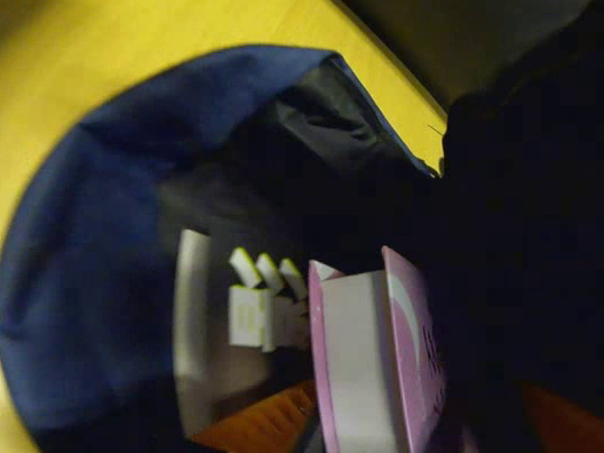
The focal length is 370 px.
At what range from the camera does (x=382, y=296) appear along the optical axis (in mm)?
94

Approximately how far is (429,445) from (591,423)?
0.047m

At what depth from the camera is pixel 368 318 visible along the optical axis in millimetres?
94

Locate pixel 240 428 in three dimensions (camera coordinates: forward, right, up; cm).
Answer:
(9.6, -2.4, -6.7)

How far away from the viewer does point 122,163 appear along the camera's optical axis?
153 mm

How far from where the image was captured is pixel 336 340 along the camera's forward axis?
0.095m

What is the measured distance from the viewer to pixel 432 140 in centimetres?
47.4

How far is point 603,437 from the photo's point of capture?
0.054 metres

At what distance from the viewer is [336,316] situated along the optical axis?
0.099 m

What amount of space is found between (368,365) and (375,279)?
2.6 cm

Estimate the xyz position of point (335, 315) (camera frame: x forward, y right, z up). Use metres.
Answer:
(0.099, 0.008, -0.028)

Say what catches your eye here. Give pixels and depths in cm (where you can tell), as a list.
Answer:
- yellow wooden table (77, 8)
- open blue schoolbag (88, 269)
- pink book (374, 384): 8.4 cm

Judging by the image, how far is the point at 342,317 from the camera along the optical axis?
0.321 feet
